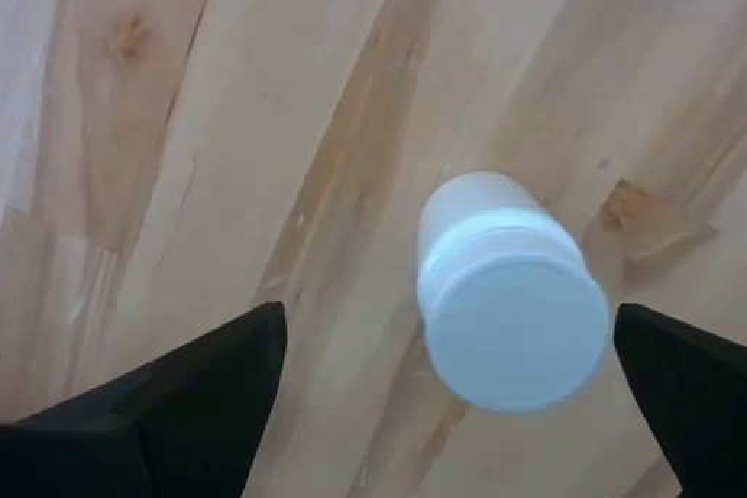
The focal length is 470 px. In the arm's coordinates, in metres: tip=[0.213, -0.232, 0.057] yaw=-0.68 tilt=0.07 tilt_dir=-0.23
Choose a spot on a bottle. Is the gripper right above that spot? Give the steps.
Bottle: at (507, 290)
Spot straight below the gripper: (454, 323)
Gap right in the image ≈ 0.009 m
Gap up in the image ≈ 0.013 m
Image right, in the arm's axes = (cos(yaw), sin(yaw)) = (cos(-0.68), sin(-0.68)) = (0.778, -0.629)
Image up, in the arm's axes = (-sin(yaw), cos(yaw)) = (0.629, 0.778)
Move = gap right × image right + gap up × image up = 0.009 × (0.778, -0.629) + 0.013 × (0.629, 0.778) = (0.015, 0.004) m
New position = tip + move = (0.213, -0.232) + (0.015, 0.004) = (0.228, -0.228) m
Distance to move = √(0.015² + 0.004²) = 0.016 m
Lined up (within 0.02 m)? 0.016 < 0.02, so yes
